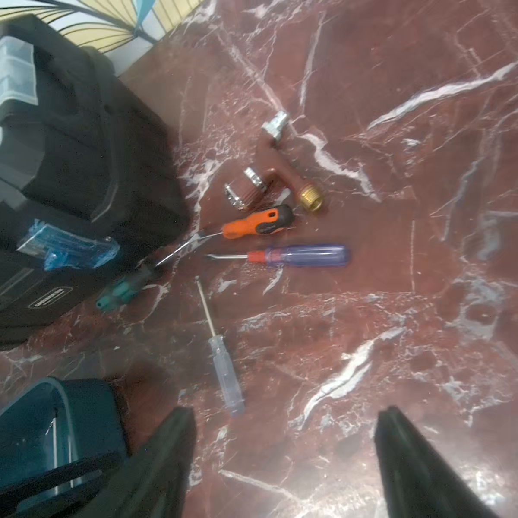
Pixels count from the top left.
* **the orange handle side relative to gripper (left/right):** left
